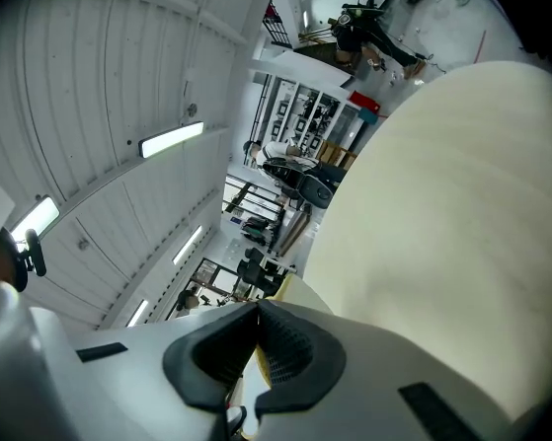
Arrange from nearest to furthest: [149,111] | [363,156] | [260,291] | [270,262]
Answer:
1. [363,156]
2. [149,111]
3. [260,291]
4. [270,262]

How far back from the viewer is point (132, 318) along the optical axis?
1600mm

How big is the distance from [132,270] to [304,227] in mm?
3879

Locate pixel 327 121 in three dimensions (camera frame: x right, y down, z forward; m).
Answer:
(1.021, -1.901, 2.596)

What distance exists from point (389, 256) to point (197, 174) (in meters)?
3.67

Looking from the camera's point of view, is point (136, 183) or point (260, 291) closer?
point (136, 183)

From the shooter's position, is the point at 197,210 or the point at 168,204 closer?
the point at 168,204

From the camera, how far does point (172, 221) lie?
2.77m

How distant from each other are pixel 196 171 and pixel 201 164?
0.818ft

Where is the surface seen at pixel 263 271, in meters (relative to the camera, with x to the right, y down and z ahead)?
(-0.219, 0.915, 2.569)

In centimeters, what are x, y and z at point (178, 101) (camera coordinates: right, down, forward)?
(-137.9, -180.4, 161.4)

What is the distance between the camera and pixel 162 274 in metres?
2.96

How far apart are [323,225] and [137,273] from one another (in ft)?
10.34

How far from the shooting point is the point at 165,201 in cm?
233.4

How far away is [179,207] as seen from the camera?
2.87 metres

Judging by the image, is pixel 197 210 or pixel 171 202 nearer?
pixel 171 202

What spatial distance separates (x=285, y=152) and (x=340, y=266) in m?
1.47

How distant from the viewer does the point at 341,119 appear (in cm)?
272.7

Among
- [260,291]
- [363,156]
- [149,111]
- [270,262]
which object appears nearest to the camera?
[363,156]

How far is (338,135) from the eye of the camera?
2966 mm

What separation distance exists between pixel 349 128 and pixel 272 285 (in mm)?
3337

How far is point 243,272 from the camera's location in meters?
2.35

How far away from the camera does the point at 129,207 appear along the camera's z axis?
1.53 metres
